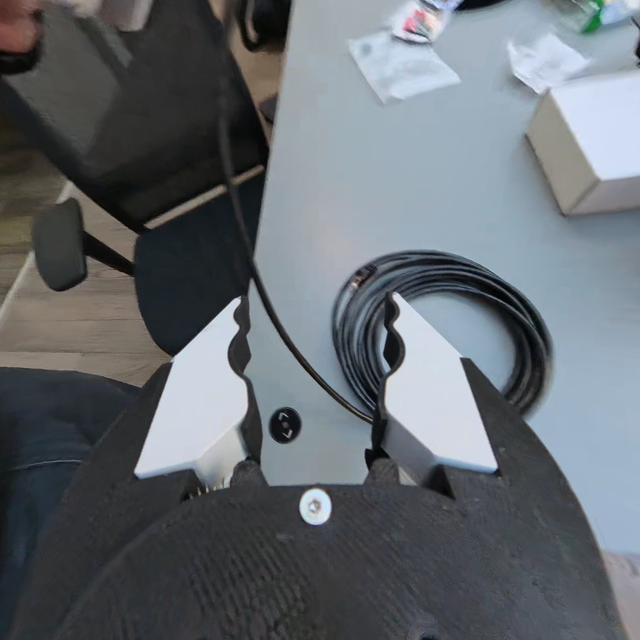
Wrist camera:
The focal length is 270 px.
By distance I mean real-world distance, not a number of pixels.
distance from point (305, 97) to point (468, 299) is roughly 464 millimetres
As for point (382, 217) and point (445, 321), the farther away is point (382, 217).
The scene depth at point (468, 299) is 300 millimetres.
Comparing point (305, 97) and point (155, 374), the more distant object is point (305, 97).
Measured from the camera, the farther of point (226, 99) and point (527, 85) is point (226, 99).
